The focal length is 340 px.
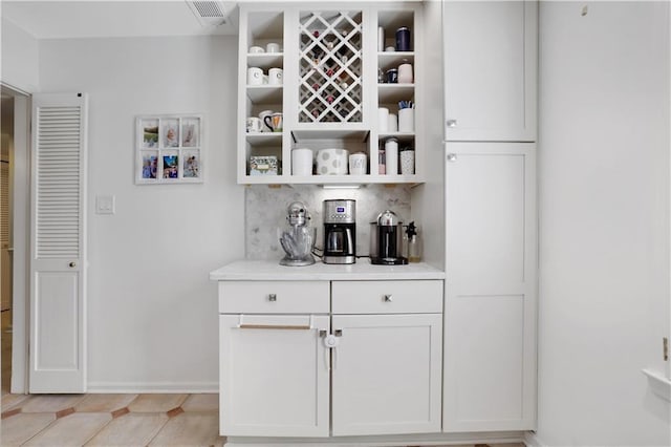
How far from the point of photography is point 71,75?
2229 millimetres

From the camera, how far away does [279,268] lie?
1766mm

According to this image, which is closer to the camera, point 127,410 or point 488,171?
point 488,171

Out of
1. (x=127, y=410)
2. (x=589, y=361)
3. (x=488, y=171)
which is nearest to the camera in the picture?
(x=589, y=361)

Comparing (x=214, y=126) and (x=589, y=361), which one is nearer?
(x=589, y=361)

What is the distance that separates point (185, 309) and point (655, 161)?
2419mm

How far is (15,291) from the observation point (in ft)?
7.20

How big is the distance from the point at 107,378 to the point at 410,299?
2046 mm

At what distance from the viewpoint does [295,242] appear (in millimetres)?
1853

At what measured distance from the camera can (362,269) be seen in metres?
1.73

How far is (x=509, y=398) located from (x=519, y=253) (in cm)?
70

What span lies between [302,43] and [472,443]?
2.35 metres

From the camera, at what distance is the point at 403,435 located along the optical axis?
5.50 feet

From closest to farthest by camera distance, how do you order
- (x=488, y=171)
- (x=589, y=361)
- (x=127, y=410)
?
(x=589, y=361) < (x=488, y=171) < (x=127, y=410)

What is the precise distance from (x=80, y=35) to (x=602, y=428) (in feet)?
11.4

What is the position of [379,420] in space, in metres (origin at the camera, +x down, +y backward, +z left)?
(0.93, -1.60, -0.21)

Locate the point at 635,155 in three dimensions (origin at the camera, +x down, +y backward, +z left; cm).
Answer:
(-22, -112, -100)

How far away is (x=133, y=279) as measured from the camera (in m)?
2.21

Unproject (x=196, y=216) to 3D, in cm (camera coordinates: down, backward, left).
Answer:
(-4, -221, 91)

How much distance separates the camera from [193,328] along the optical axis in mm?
2207

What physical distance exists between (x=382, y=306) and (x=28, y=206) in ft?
7.71

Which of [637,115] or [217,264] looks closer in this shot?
[637,115]

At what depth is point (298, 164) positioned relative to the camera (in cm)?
190
